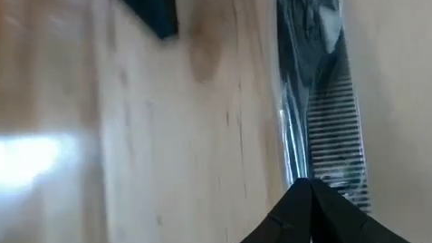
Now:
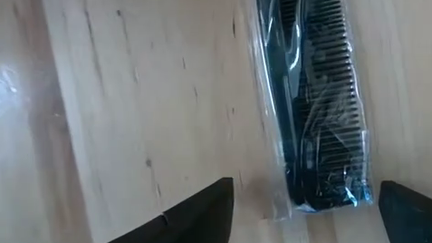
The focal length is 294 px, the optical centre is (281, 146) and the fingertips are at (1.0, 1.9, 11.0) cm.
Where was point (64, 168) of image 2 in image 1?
[98, 217]
